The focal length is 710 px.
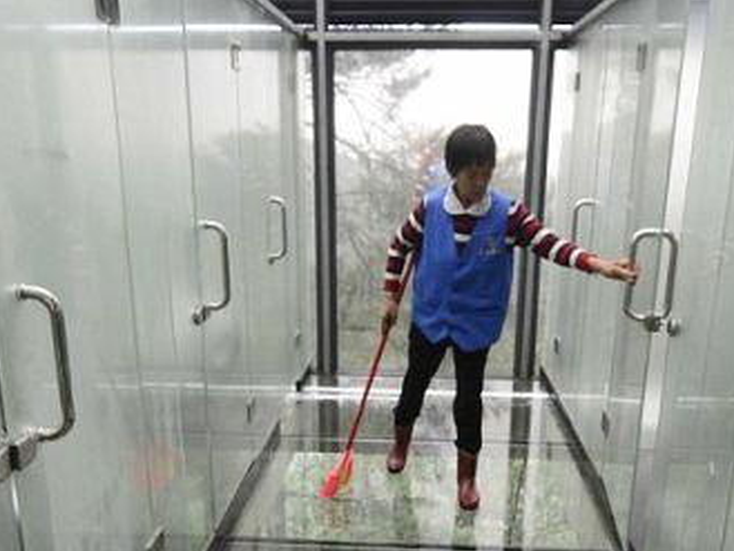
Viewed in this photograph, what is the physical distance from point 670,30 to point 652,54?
16 centimetres

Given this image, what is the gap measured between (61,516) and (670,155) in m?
1.98

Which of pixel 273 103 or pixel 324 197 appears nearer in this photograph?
pixel 273 103

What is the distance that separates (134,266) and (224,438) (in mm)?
1040

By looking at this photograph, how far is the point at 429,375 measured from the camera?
2.99 meters

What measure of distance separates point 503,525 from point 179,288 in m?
1.52

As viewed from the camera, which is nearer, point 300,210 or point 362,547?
point 362,547

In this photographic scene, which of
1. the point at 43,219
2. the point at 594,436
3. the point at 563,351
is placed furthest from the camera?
the point at 563,351

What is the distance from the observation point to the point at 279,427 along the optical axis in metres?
3.66

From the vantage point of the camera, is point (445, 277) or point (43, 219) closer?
point (43, 219)

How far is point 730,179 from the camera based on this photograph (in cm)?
182

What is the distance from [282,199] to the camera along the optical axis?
3628 mm

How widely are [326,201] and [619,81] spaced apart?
1.96 m

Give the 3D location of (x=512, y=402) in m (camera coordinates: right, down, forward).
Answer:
(0.84, 0.74, 3.98)

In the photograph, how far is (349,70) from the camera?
165 inches

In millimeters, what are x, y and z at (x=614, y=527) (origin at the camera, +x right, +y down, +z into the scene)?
(963, 982, 2616)

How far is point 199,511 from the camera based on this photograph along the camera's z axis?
2.36 metres

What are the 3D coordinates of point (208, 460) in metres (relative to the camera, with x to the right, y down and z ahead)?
(-0.55, 0.66, 2.46)

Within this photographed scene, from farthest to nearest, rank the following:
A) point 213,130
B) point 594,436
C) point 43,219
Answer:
point 594,436
point 213,130
point 43,219

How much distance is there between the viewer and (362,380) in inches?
175

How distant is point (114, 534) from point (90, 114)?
989 millimetres

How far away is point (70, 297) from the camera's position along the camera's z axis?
1.52 m

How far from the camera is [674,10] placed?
7.40ft
